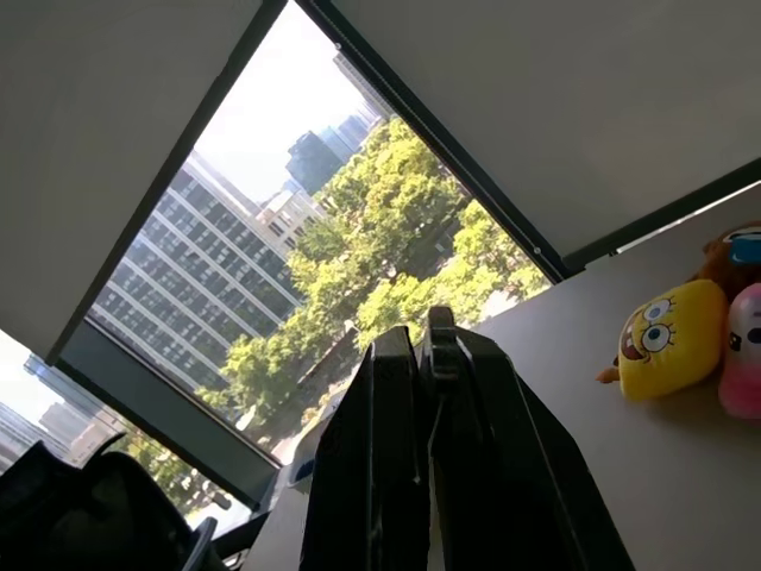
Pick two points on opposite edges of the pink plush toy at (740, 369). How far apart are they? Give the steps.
Physical size ≈ 8.4 cm
Endpoints: (740, 293), (740, 416)
Size in pixels = 416 − 293 = 123 px
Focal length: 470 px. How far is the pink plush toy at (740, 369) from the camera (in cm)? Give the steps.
Depth = focal length × physical size ÷ size in pixels = 470 × 8.4 ÷ 123 = 32.1 cm
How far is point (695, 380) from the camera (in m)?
0.344
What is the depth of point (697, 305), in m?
0.342
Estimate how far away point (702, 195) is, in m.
0.611
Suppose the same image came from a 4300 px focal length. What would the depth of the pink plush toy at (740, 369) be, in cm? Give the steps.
Depth = focal length × physical size ÷ size in pixels = 4300 × 8.4 ÷ 123 = 293.7 cm
